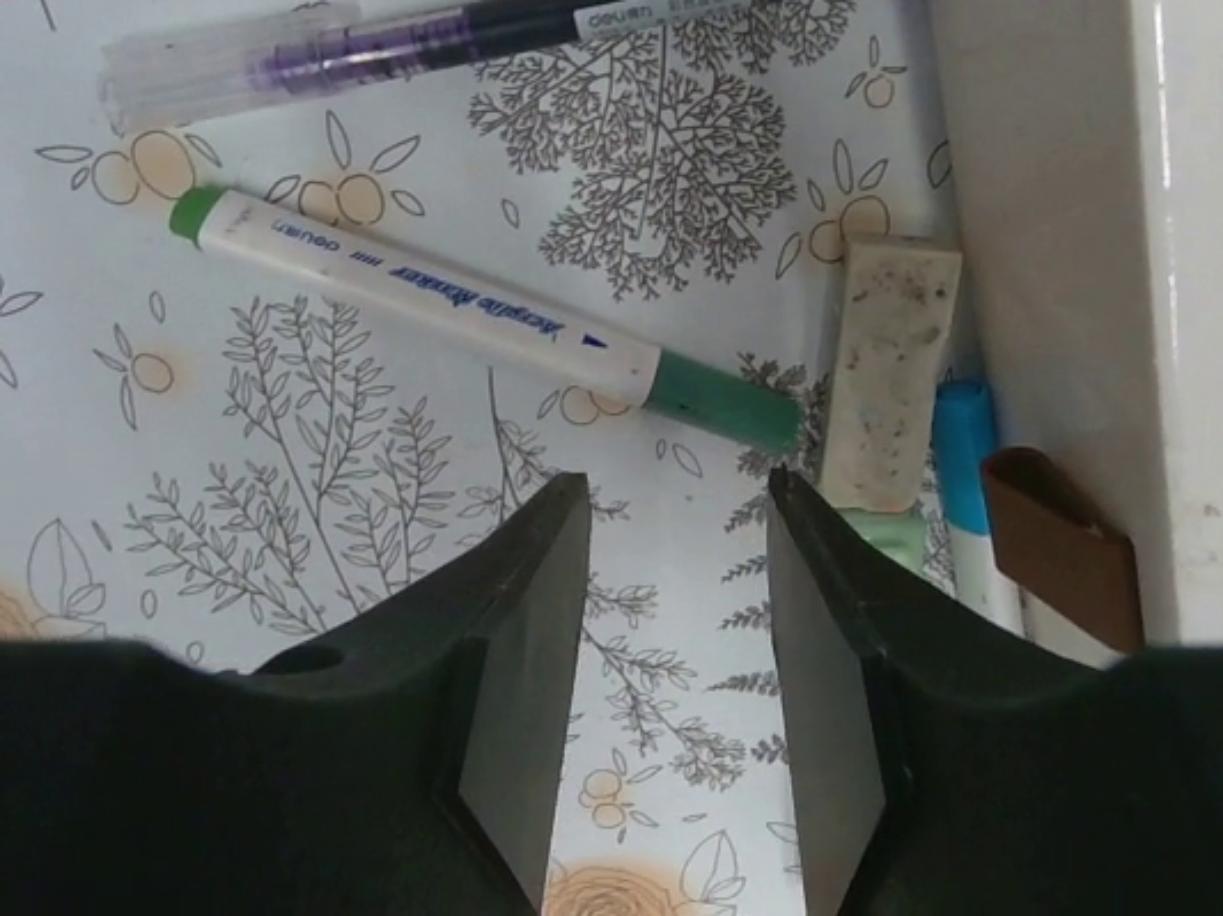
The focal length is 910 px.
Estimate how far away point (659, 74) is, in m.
0.162
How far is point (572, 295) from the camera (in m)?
0.177
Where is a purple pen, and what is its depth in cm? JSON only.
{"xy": [187, 76], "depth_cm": 15.9}
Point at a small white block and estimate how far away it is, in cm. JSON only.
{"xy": [900, 290], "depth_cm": 16.5}
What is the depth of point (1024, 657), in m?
0.074
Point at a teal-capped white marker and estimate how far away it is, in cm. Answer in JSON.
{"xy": [487, 317], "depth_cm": 16.9}
